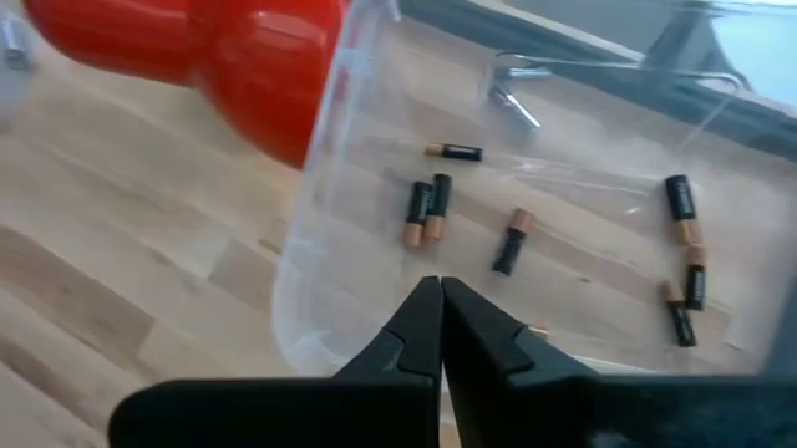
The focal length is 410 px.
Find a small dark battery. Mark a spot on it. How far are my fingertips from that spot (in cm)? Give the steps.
Where the fingertips would meet: at (444, 293), depth ≈ 10.9 cm
Small dark battery: at (670, 290), depth ≈ 27.8 cm
Ahead = object depth - fingertip depth = 27.8 - 10.9 = 16.9 cm
Right of the fingertips ≈ 17.4 cm
Down from the fingertips ≈ 2.7 cm
Total distance = √(ahead² + right² + down²) = √(16.9² + 17.4² + 2.7²) = 24.4 cm
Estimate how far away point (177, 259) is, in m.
0.321
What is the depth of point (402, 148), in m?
0.323
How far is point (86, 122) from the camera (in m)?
0.360
